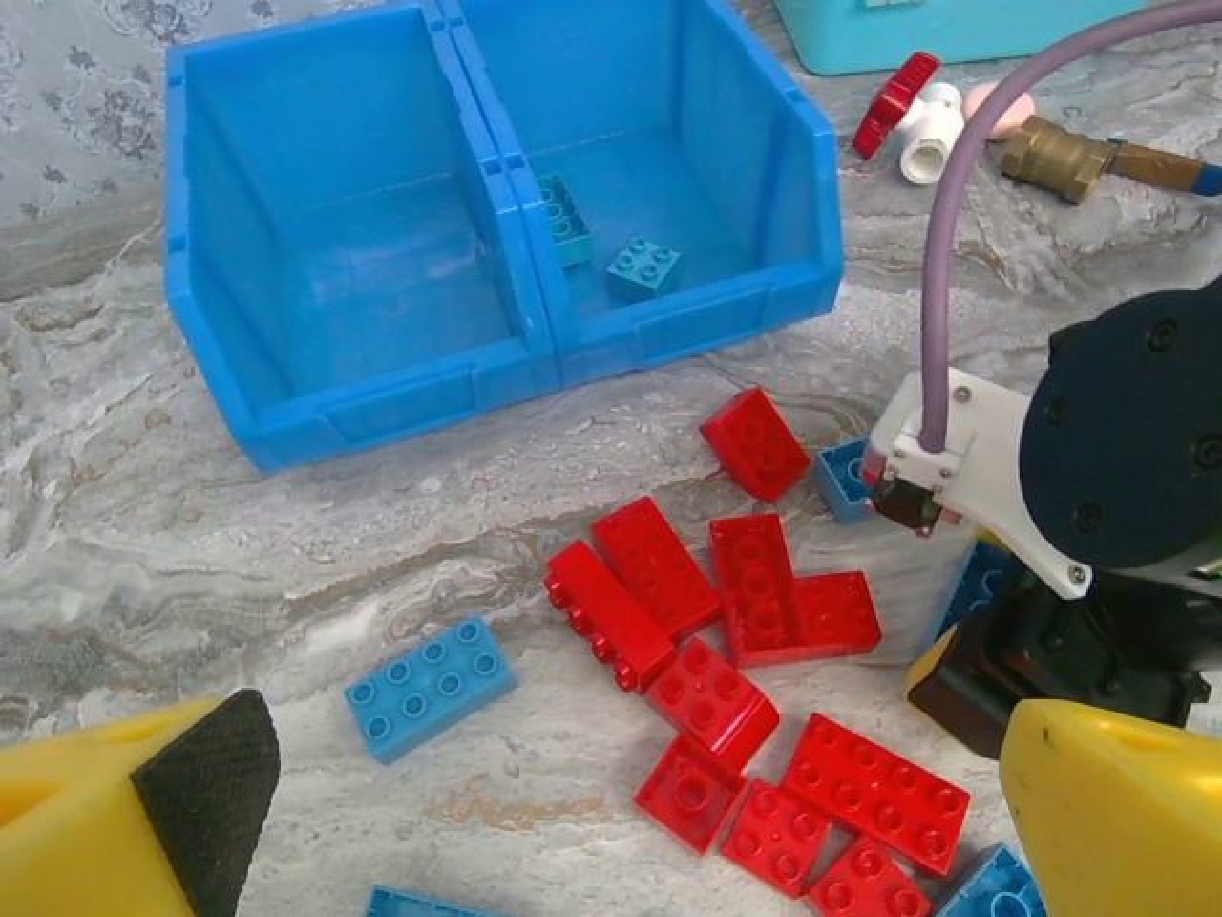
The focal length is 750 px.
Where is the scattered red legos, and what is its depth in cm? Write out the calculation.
Pixel: (764, 593)
Endpoints: (744, 517), (769, 664)
Size in pixels = √((769 - 744)² + (664 - 517)²) = 149 px
Real size ≈ 6.5 cm
Distance = focal length × real size / size in pixels = 750 × 6.5 / 149 = 32.7 cm
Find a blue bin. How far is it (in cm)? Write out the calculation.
Pixel: (363, 411)
Endpoints: (164, 271), (833, 132)
Size in pixels = √((833 - 164)² + (271 - 132)²) = 683 px
Real size ≈ 30.6 cm
Distance = focal length × real size / size in pixels = 750 × 30.6 / 683 = 33.6 cm
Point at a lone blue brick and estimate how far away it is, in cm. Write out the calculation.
Pixel: (430, 684)
Endpoints: (360, 730), (499, 646)
Size in pixels = √((499 - 360)² + (730 - 646)²) = 162 px
Real size ≈ 6.3 cm
Distance = focal length × real size / size in pixels = 750 × 6.3 / 162 = 29.2 cm
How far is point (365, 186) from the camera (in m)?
0.493
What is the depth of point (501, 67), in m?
0.460
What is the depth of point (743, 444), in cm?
36.4
